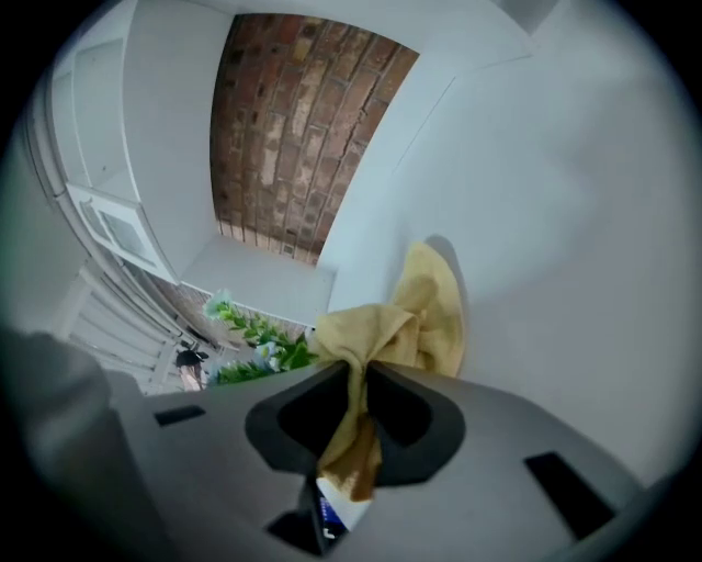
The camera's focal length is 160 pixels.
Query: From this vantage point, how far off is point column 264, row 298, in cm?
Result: The depth is 48.9 cm.
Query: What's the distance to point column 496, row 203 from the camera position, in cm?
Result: Its depth is about 9.3 cm.
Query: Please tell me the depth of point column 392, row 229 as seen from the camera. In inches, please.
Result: About 10.4 in.
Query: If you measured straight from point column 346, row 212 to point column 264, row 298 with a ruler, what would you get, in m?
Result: Around 0.364 m.
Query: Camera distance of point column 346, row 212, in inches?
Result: Somewhere near 17.7 in.
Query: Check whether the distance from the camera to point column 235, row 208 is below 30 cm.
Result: no
